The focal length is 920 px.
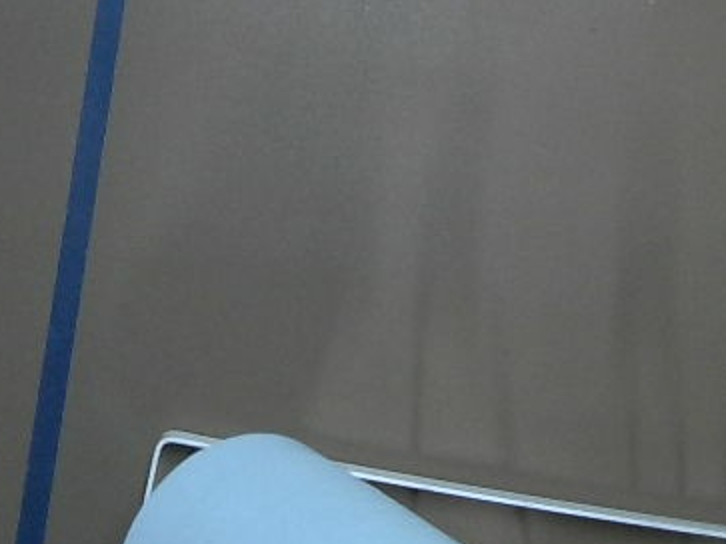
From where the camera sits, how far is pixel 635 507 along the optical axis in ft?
1.176

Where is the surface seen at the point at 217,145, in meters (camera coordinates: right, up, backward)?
(-0.054, 0.047, -0.336)

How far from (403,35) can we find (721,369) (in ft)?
0.563

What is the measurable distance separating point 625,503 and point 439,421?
75mm

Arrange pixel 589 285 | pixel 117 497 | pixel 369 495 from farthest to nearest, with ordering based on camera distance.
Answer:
pixel 589 285
pixel 117 497
pixel 369 495

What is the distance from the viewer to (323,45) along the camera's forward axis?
34.2 cm

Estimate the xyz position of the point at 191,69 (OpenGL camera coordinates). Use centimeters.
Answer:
(-6.3, 7.5, -33.4)

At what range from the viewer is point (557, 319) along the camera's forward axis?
0.354 metres

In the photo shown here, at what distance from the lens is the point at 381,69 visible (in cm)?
34.5

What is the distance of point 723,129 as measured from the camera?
14.35 inches

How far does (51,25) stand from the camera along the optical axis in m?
0.326

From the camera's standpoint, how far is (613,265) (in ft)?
1.173

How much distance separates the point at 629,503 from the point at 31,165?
25.2cm

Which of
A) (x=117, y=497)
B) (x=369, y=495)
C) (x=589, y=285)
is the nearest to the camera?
(x=369, y=495)

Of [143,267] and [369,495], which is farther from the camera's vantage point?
[143,267]

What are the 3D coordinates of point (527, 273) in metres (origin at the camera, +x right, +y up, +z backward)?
(0.060, 0.000, -0.353)

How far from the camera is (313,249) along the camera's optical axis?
34.1 cm

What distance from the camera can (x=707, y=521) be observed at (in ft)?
1.189

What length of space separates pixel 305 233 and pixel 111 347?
8.2cm

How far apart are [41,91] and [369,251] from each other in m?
0.134

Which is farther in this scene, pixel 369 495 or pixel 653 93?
pixel 653 93

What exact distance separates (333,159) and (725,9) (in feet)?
0.530

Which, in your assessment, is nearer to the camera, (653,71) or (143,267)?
(143,267)
